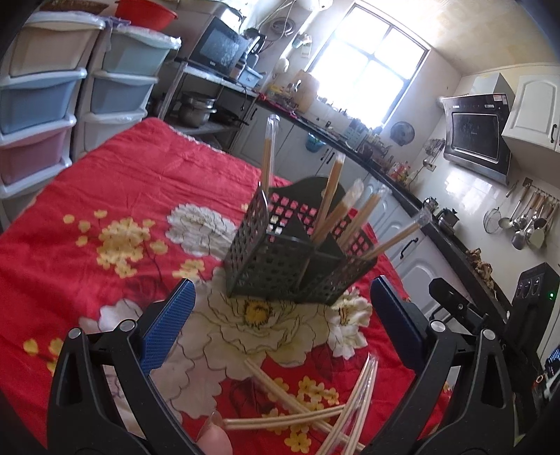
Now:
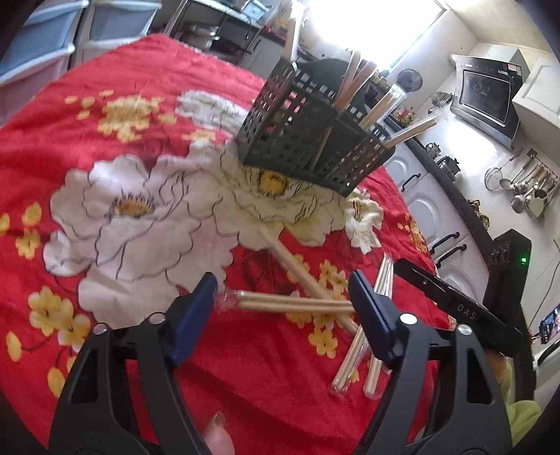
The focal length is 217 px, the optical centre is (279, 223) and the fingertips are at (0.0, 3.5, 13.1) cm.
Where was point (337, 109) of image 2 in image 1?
[314, 244]
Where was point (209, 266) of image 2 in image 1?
[203, 396]
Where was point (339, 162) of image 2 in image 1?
[321, 281]
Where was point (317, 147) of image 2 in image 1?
[298, 275]
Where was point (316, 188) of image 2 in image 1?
[300, 307]
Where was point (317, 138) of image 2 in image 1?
[297, 268]
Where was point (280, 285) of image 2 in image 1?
[261, 405]
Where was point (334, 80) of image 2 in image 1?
[315, 196]
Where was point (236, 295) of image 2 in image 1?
[223, 421]
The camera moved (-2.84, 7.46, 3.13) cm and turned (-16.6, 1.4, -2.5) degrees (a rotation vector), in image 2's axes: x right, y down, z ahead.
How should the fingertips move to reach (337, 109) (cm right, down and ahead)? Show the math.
Same point in image 1: (314, 244)
Lens distortion: too large to triangulate
Estimated depth ≈ 19.4 cm
Right of the camera ≈ 6.0 cm
Down from the camera ≈ -11.6 cm
Offset = (right, down, depth) − fingertips = (6.0, -11.6, 19.4) − (0.0, 3.5, 13.1) = (6.0, -15.1, 6.3) cm
Is that point where the fingertips would close? no
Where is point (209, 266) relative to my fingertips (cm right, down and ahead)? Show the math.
Same point in image 1: (203, 396)
Lens distortion: too large to triangulate
Estimated depth ≈ 13.7 cm
Right of the camera ≈ -4.7 cm
Down from the camera ≈ 2.9 cm
Offset = (right, down, depth) − fingertips = (-4.7, 2.9, 13.7) − (0.0, 3.5, 13.1) = (-4.7, -0.6, 0.6) cm
Is that point where the fingertips would close? maybe
